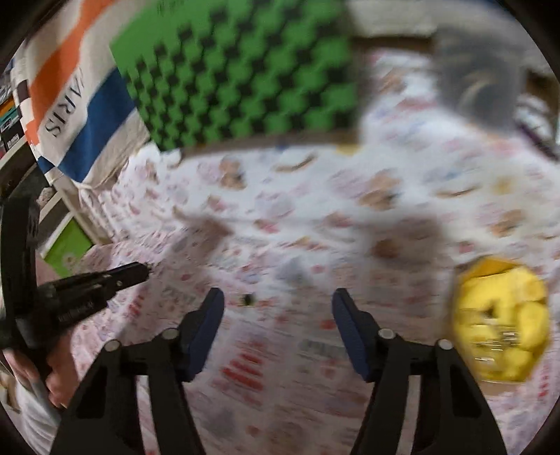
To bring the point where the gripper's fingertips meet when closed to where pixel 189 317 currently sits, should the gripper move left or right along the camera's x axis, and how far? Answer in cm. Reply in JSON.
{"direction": "left", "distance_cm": 4.0}

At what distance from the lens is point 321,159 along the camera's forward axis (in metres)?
0.148

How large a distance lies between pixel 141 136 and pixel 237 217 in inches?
6.96

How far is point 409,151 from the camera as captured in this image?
0.379ft

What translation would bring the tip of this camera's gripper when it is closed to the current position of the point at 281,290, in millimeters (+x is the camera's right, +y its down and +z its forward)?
(2, 17, 79)

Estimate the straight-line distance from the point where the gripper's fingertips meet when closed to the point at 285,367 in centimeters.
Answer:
7.6

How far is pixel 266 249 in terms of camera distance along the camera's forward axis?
0.812 ft

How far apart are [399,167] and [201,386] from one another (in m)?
0.241

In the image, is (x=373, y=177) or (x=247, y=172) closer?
(x=373, y=177)

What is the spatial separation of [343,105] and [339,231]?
5.01 inches

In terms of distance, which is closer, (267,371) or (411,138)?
(411,138)

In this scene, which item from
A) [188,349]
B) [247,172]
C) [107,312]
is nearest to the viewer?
[188,349]

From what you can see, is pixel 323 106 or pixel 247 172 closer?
pixel 323 106

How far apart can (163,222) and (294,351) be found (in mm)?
298

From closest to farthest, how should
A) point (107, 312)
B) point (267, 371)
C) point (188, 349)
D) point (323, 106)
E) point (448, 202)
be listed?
1. point (188, 349)
2. point (323, 106)
3. point (448, 202)
4. point (267, 371)
5. point (107, 312)

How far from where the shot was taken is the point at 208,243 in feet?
0.919

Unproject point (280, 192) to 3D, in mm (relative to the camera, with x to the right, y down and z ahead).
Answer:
(2, -38, 186)

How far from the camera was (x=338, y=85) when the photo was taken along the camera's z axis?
88 mm

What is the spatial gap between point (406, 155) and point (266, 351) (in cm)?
18.9

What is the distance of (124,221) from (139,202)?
18.1 centimetres

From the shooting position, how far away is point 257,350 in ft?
0.552

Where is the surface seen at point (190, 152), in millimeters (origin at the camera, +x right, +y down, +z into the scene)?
(-87, -82, 188)

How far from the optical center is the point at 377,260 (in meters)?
0.199

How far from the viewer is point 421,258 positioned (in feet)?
0.588

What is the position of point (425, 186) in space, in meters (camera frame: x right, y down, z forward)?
(0.108, -0.037, 0.128)

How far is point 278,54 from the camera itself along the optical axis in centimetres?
8.2

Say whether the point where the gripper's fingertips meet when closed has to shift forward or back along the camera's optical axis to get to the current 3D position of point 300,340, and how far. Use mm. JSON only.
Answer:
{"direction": "forward", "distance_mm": 39}
